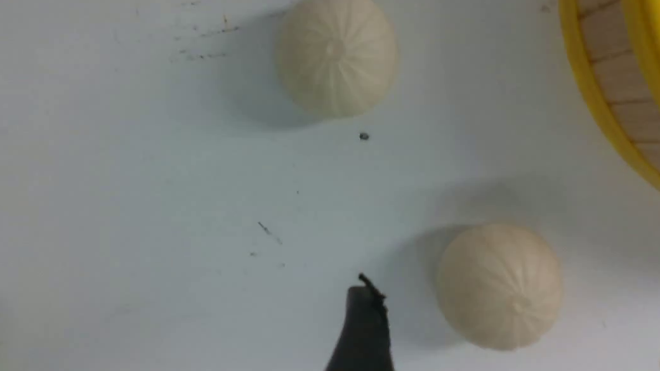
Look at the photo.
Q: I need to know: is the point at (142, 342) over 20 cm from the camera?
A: yes
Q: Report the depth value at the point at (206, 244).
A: 26.3 cm
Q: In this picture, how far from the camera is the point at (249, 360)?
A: 26.5 cm
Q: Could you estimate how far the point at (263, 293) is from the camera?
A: 26.4 cm
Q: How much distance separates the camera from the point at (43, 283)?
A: 26.2 cm
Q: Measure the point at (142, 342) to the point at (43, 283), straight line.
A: 5.3 cm
